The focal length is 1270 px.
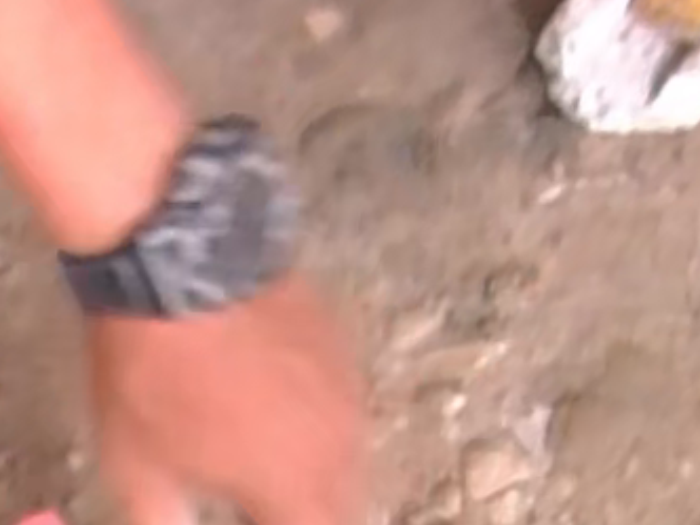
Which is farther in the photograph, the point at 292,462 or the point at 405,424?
the point at 405,424

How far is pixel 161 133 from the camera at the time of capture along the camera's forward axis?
36.8 centimetres

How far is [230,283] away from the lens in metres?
0.363

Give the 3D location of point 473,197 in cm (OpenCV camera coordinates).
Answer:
(7.2, -3.8, 73.5)

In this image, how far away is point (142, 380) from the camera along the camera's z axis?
0.388 meters

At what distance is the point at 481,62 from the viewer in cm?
80.4

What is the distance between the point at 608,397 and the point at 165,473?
32.2cm

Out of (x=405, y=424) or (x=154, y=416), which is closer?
(x=154, y=416)

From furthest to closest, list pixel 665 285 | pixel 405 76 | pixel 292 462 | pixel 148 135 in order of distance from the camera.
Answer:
pixel 405 76 > pixel 665 285 > pixel 292 462 > pixel 148 135

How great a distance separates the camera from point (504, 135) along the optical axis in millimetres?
759

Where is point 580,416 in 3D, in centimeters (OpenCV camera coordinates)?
(12.1, 8.0, 65.9)

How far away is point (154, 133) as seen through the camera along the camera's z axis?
366mm

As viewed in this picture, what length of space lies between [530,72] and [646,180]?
0.102 metres

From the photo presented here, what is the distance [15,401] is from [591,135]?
360 mm

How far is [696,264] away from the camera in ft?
2.344

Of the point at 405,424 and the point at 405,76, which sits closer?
the point at 405,424

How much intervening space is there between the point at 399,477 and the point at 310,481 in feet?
0.793

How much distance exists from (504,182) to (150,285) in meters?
0.411

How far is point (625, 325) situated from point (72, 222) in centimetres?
39.9

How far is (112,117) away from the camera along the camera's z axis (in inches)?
14.05

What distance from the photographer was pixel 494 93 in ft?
2.562

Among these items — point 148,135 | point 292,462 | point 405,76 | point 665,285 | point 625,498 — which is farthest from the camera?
point 405,76

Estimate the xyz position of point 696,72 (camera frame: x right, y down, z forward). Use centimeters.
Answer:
(20.1, -11.0, 73.0)
